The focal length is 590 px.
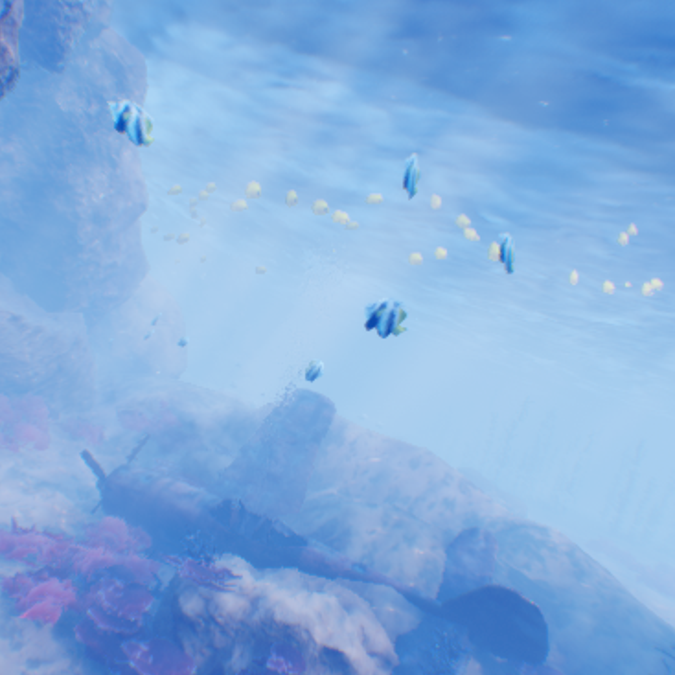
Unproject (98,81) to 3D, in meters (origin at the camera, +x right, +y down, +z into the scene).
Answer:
(-7.46, -7.92, 17.89)

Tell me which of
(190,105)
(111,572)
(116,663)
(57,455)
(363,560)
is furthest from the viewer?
(190,105)

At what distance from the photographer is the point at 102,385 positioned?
88.5ft

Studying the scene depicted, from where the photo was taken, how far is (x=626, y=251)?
2319cm

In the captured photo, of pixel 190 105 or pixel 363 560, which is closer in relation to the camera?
pixel 363 560

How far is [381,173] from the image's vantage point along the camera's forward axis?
76.7 ft

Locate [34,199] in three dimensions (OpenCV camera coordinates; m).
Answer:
(-10.28, -4.64, 19.24)

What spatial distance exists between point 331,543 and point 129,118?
32.4ft

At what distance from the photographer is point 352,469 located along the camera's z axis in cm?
1900

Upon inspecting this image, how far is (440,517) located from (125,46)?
17.7 m

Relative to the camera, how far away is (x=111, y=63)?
59.1 feet

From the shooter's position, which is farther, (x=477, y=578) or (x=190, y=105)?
(x=190, y=105)

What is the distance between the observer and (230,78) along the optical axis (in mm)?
19173

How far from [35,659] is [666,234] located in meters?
21.3

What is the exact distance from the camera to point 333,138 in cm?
2144

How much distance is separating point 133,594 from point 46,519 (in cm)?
466

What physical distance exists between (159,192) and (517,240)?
25.9 metres

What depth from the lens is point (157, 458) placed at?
17767mm

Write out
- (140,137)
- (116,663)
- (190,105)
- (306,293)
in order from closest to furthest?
(140,137), (116,663), (190,105), (306,293)

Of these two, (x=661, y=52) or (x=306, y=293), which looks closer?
(x=661, y=52)

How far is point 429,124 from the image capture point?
59.1 ft

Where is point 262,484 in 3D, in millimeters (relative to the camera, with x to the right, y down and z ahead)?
(-2130, 4067, 16066)

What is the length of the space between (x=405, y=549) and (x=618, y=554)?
26.9m
